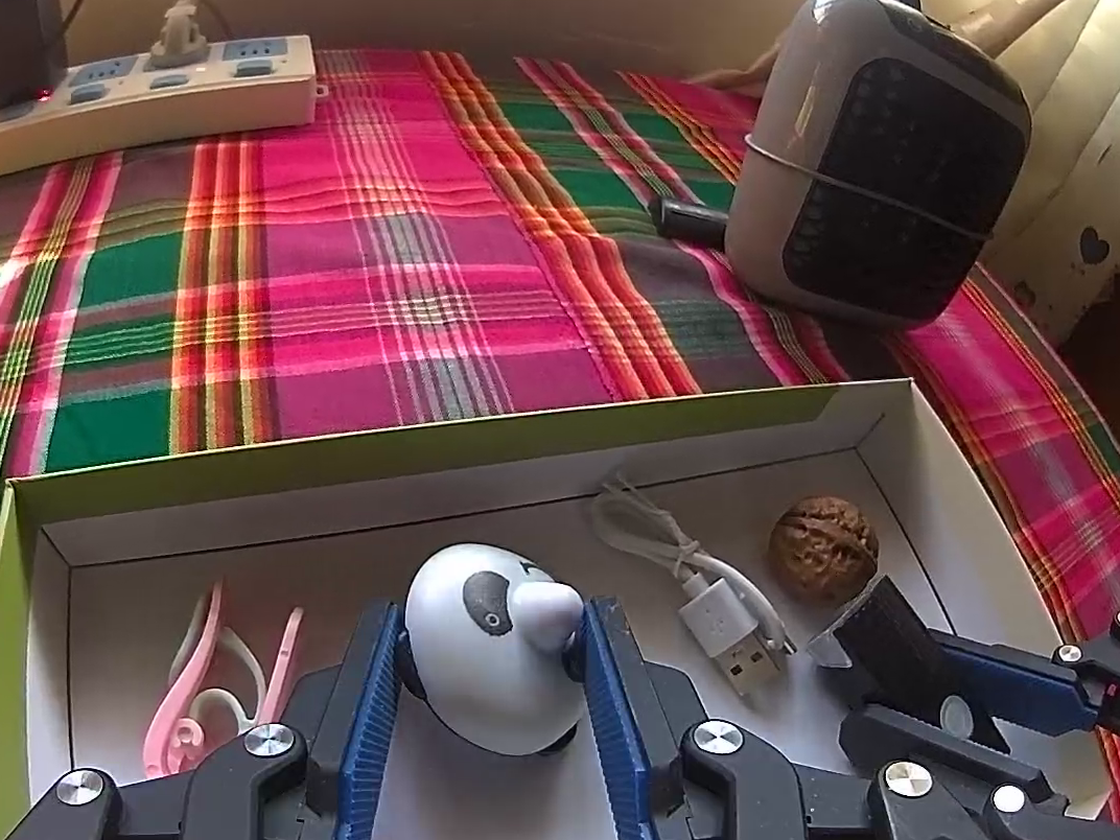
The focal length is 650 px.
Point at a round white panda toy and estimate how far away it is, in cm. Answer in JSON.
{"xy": [490, 662], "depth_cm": 10.9}
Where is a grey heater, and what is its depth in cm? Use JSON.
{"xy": [877, 159], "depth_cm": 17.7}
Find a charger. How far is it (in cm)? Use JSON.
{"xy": [18, 39], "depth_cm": 19.0}
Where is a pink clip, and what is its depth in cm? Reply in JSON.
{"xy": [224, 683], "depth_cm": 11.1}
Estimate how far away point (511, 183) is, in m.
0.260
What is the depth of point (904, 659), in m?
0.123
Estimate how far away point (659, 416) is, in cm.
14.4
